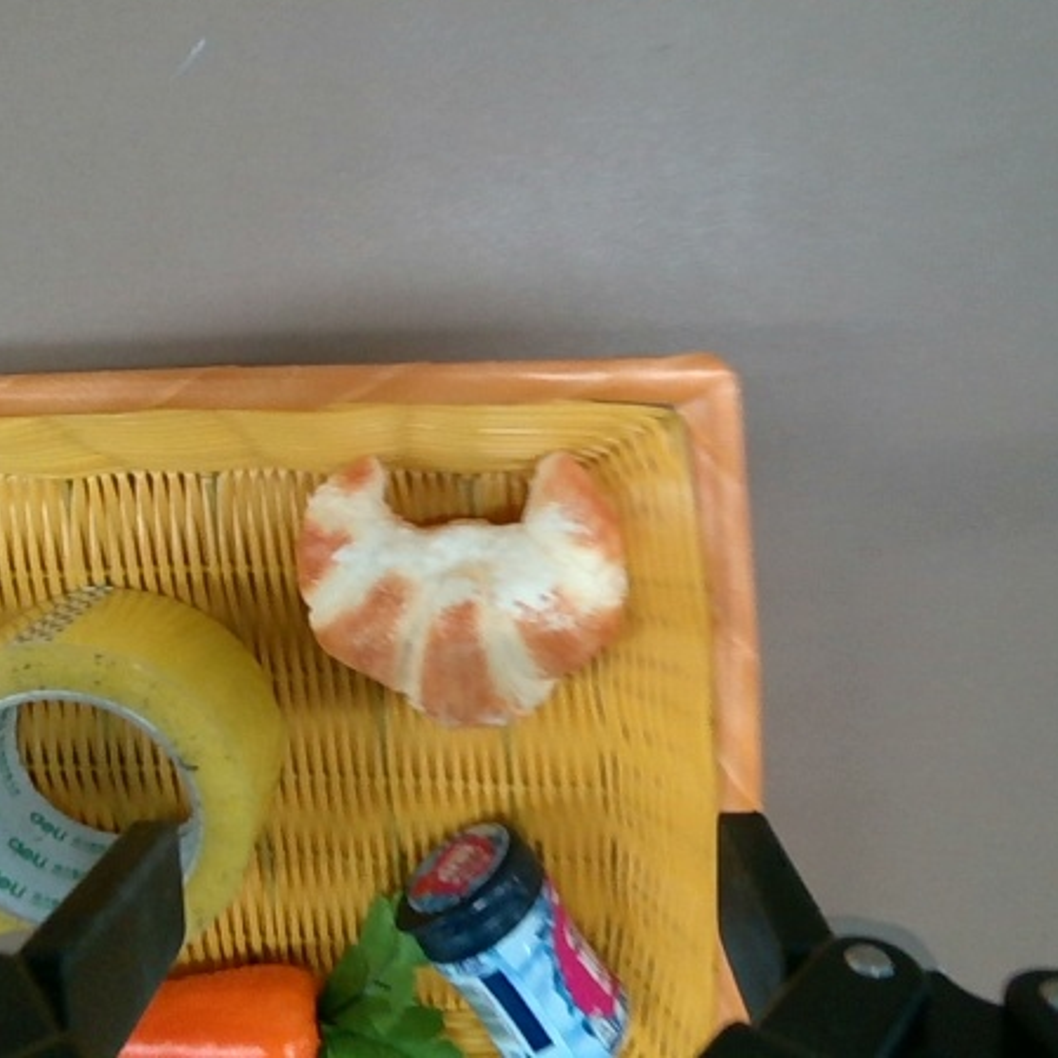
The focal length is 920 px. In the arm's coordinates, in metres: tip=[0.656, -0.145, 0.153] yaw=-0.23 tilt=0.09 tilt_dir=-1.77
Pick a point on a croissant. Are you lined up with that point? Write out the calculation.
Croissant: at (467, 616)
Spot straight below the gripper: (469, 637)
Offset right in the picture ≈ 0.000 m
Offset up in the picture ≈ 0.006 m
Picture right, in the arm's axes = (cos(yaw), sin(yaw)) = (cos(-0.23), sin(-0.23)) = (0.974, -0.228)
Picture up, in the arm's axes = (-sin(yaw), cos(yaw)) = (0.228, 0.974)
Move = offset right × picture right + offset up × picture up = 0.000 × (0.974, -0.228) + 0.006 × (0.228, 0.974) = (0.001, 0.006) m
Target = tip + move = (0.656, -0.145) + (0.001, 0.006) = (0.657, -0.139) m
Length of the move = √(0.001² + 0.006²) = 0.006 m
Lined up (within 0.02 m)? 0.006 < 0.02, so yes
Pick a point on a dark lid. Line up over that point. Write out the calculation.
Dark lid: at (472, 891)
Spot straight below the gripper: (469, 637)
Offset right in the picture ≈ -0.001 m
Offset up in the picture ≈ -0.091 m
Picture right, in the arm's axes = (cos(yaw), sin(yaw)) = (cos(-0.23), sin(-0.23)) = (0.974, -0.228)
Picture up, in the arm's axes = (-sin(yaw), cos(yaw)) = (0.228, 0.974)
Move = offset right × picture right + offset up × picture up = -0.001 × (0.974, -0.228) + (-0.091) × (0.228, 0.974) = (-0.022, -0.088) m
Target = tip + move = (0.656, -0.145) + (-0.022, -0.088) = (0.634, -0.233) m
Length of the move = √((-0.022)² + (-0.088)²) = 0.091 m
Lined up before moving (within 0.02 m)? 0.091 ≥ 0.02, so no
